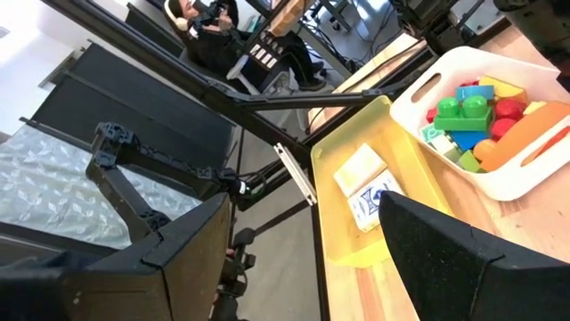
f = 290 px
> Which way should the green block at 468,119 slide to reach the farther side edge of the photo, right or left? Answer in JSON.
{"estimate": "left"}
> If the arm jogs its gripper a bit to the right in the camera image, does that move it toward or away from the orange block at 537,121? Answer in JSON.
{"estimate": "toward"}
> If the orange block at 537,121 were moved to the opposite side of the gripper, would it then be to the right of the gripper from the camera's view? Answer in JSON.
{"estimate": "no"}
